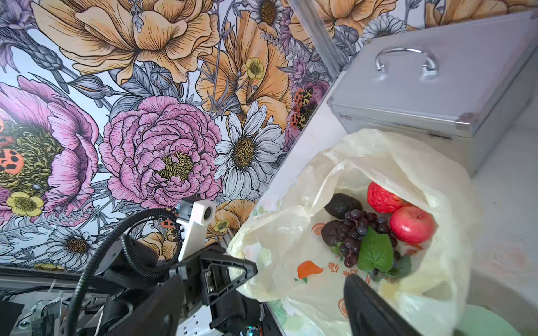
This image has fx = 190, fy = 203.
> Zoomed in at the bottom of this image and scrolling up, which of the green leaf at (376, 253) or the red speckled fruit at (384, 201) comes into view first?
the green leaf
> Would a line sliding down from the top of the photo reach the green leaf before the red speckled fruit at (384, 201)?
no
> If you faced the camera, which of your ears, left or right, would be farther from the red speckled fruit at (384, 201)?
right
